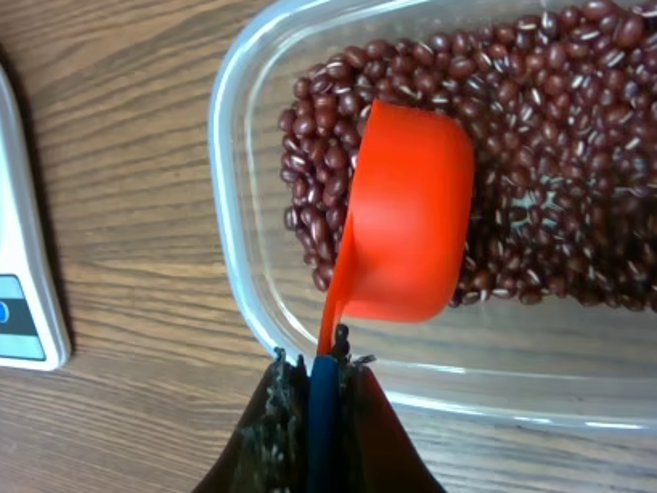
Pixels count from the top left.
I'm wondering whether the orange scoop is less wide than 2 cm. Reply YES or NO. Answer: NO
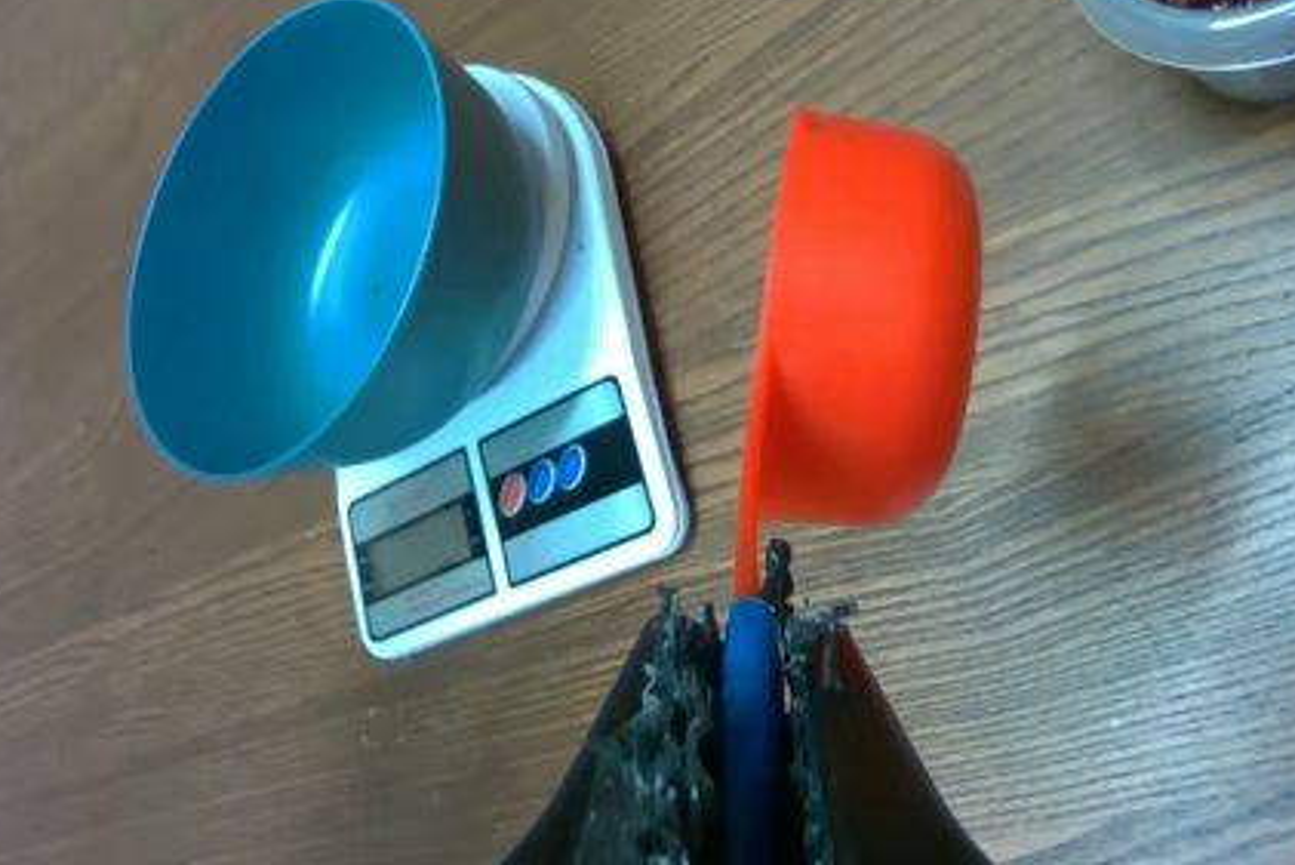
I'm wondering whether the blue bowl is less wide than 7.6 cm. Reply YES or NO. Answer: NO
